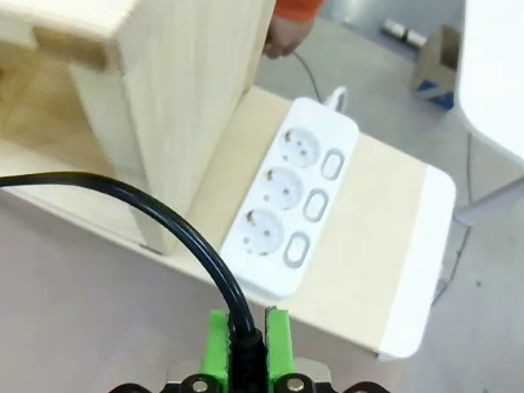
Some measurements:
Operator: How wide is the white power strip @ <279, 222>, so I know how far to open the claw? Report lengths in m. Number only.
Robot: 0.069
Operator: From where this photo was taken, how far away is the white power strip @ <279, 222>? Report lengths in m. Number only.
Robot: 0.344
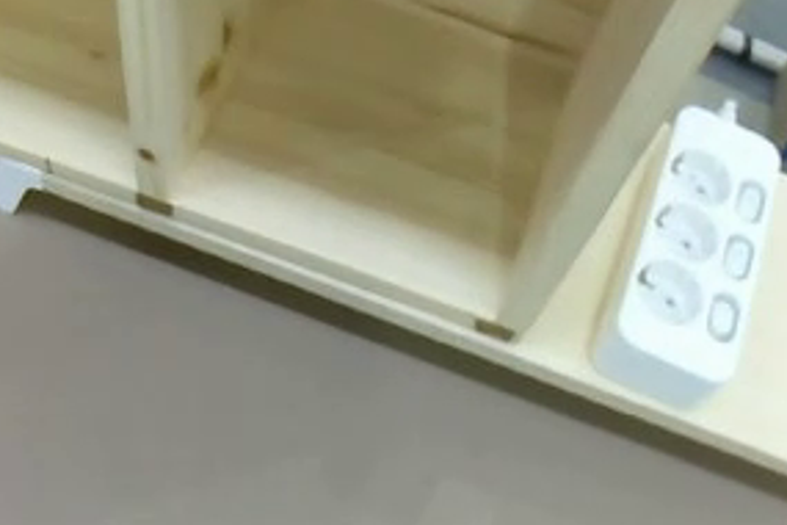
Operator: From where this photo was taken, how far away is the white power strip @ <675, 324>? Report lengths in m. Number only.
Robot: 0.502
